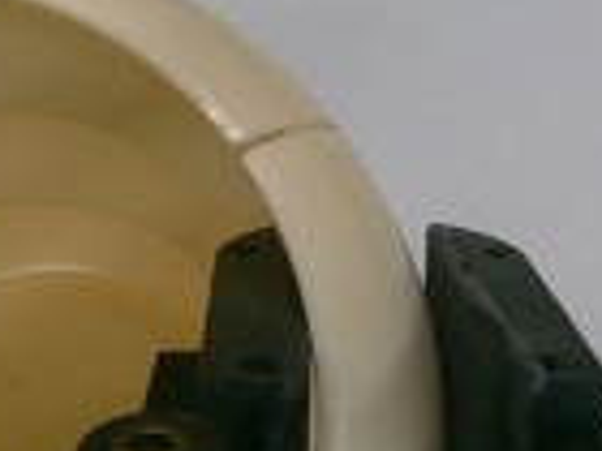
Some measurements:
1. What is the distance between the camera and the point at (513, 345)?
roughly 3.3 inches
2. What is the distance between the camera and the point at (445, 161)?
roughly 8.9 inches
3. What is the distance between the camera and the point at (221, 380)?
roughly 3.1 inches
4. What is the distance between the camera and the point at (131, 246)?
roughly 6.4 inches
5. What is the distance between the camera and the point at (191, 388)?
roughly 3.3 inches
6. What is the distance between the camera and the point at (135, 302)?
roughly 6.6 inches
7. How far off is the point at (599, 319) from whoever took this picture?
roughly 8.4 inches
